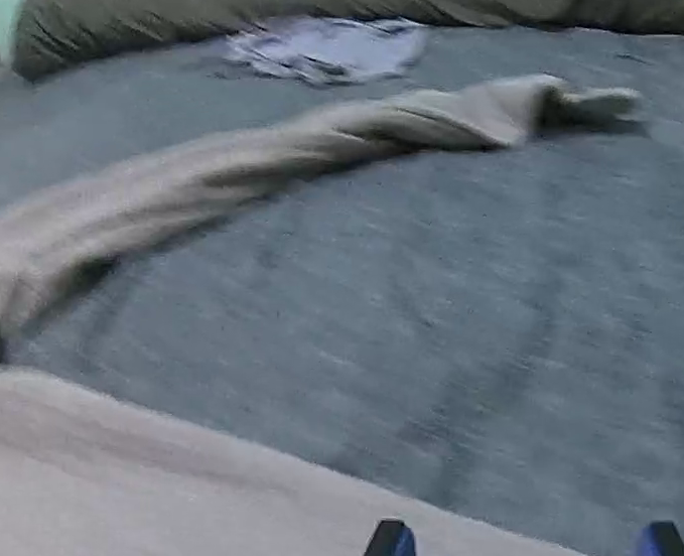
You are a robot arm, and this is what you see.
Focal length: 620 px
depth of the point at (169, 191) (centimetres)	54
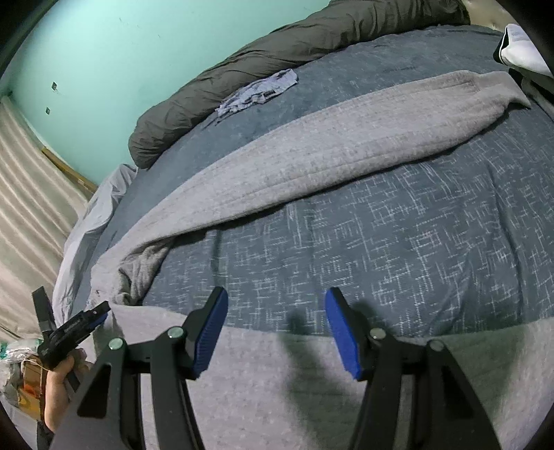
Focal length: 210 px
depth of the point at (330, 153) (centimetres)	20
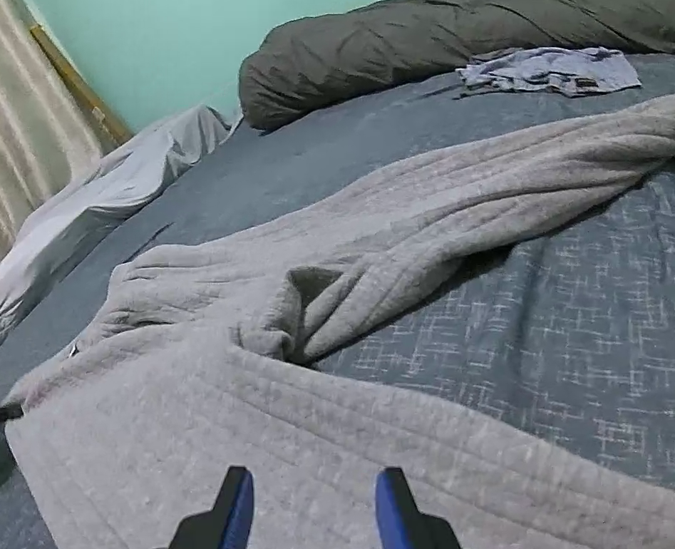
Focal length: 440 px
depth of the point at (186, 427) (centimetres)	25
